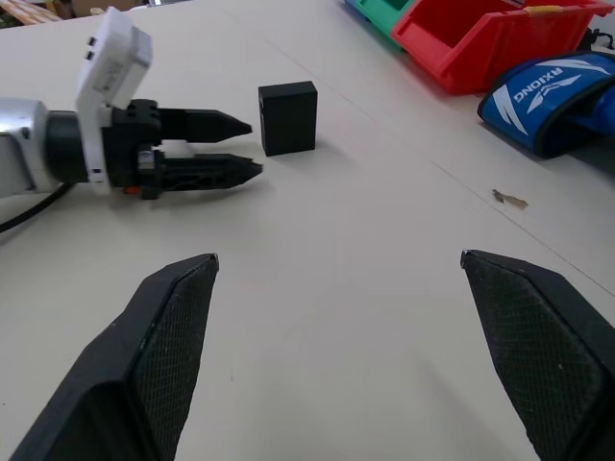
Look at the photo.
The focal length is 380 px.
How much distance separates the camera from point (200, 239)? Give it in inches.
Point (200, 239) sits about 10.1 inches away.

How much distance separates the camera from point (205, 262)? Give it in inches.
Point (205, 262) sits about 3.7 inches away.

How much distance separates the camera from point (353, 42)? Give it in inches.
Point (353, 42) sits about 19.5 inches away.

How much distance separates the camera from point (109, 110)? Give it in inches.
Point (109, 110) sits about 9.4 inches away.

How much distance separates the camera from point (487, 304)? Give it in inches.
Point (487, 304) sits about 3.6 inches away.

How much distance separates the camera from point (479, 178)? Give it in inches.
Point (479, 178) sits about 12.2 inches away.

